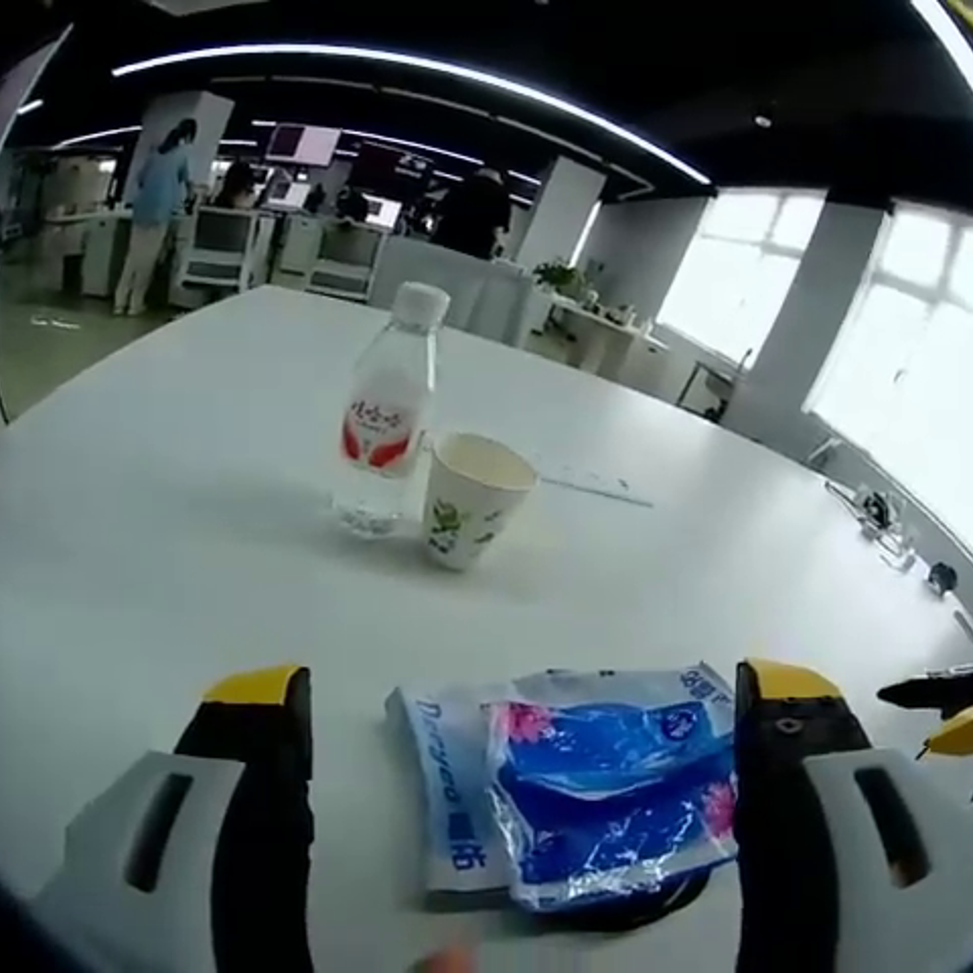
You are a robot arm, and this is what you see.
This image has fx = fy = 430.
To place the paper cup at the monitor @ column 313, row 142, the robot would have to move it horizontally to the left in the image.
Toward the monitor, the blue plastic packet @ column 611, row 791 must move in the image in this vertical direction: up.
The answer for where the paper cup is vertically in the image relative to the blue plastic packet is up.
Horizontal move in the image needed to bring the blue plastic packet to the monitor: left.
